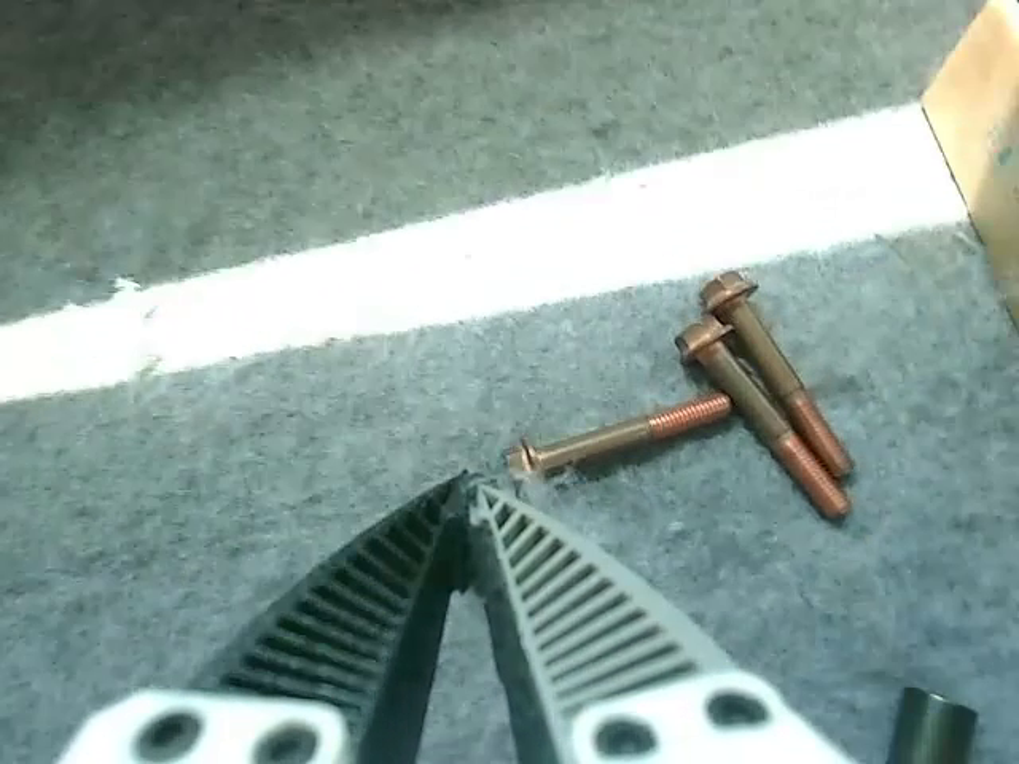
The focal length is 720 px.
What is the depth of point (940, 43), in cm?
28.2
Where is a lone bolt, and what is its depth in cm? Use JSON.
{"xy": [621, 435], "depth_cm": 22.5}
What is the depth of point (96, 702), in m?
0.22
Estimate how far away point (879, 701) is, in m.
0.20
